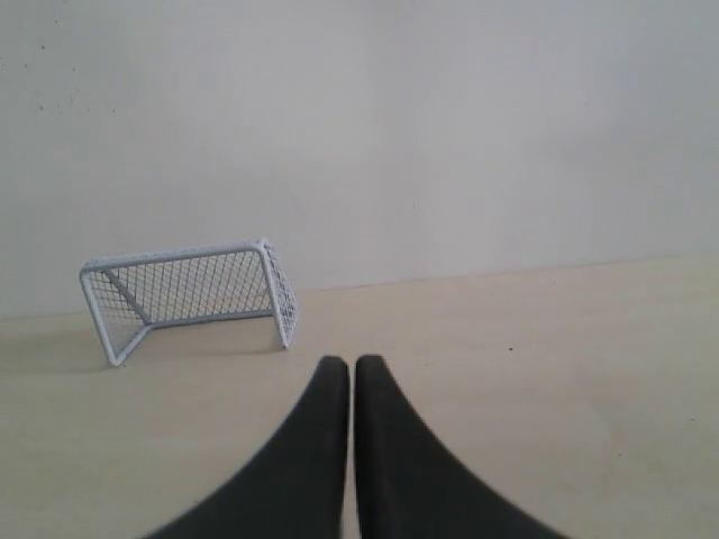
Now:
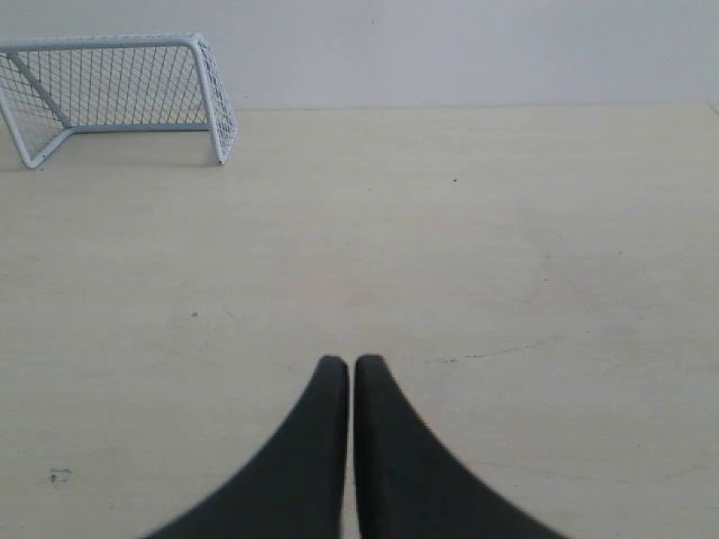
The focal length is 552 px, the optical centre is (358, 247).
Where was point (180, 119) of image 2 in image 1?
[247, 307]
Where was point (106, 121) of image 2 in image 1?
[181, 315]
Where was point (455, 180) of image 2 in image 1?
[510, 349]
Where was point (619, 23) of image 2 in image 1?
[646, 187]
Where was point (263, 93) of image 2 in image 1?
[320, 277]
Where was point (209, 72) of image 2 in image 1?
[273, 269]
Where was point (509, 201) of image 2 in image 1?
[567, 369]
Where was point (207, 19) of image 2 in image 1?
[270, 220]
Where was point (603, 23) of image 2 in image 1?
[631, 188]
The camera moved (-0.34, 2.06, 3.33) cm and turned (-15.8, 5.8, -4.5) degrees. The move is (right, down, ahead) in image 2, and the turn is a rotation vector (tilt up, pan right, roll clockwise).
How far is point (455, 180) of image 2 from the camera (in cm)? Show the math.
Match in image 1: (510, 349)
Lens distortion: small
Without the rotation = (510, 349) rotated by (15.8, -5.8, 4.5) degrees = (447, 204)
Parallax in y = 204 - 180 = 24 px
Pixels from centre = 204 - 247 = -43 px
Depth = (focal length · move down - pixels from centre · move ahead) / parallax = (552 · 2.06 - (-43) · 3.33) / 24 = (1137.12 - (-143.19)) / 24 = 1280.31 / 24 = 53.3 cm
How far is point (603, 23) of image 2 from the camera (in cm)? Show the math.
Match in image 1: (631, 188)
Lens distortion: small
Without the rotation = (631, 188) rotated by (15.8, -5.8, 4.5) degrees = (589, 52)
Parallax in y = 52 - 23 = 29 px
Pixels from centre = 52 - 247 = -195 px
Depth = (focal length · move down - pixels from centre · move ahead) / parallax = (552 · 2.06 - (-195) · 3.33) / 29 = (1137.12 - (-649.35)) / 29 = 1786.47 / 29 = 61.6 cm
